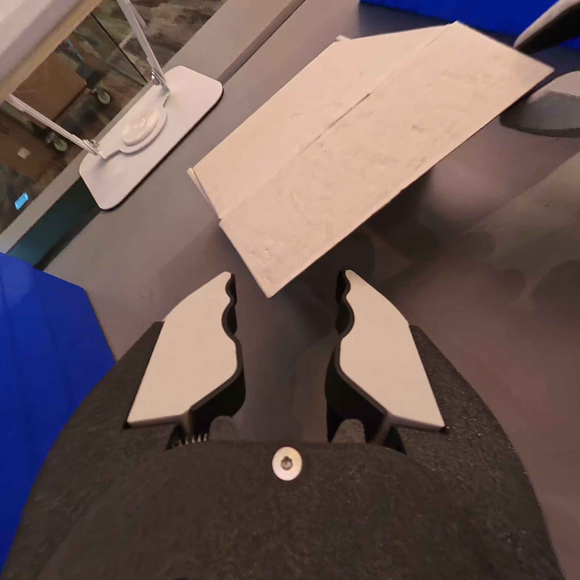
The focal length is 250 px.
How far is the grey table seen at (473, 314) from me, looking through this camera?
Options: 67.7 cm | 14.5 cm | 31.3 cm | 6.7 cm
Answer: 14.5 cm
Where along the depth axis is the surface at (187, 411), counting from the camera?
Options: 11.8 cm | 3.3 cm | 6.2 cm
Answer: 6.2 cm
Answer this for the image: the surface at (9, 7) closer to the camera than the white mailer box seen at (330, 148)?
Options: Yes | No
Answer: No
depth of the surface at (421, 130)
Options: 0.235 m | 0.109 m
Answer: 0.109 m
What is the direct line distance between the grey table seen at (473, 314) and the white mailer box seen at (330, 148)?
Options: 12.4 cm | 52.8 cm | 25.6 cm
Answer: 12.4 cm
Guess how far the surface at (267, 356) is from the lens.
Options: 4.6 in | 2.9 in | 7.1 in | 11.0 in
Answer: 7.1 in
